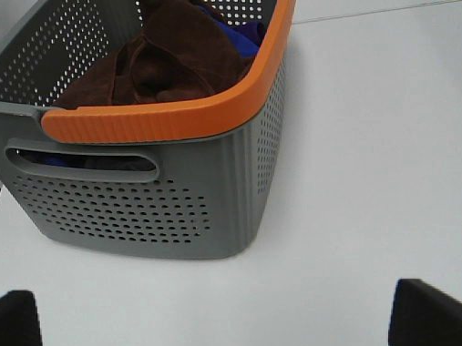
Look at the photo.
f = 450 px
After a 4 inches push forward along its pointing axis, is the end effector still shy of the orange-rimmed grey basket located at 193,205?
Yes

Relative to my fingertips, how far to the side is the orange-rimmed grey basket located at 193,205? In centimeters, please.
left: 1.1

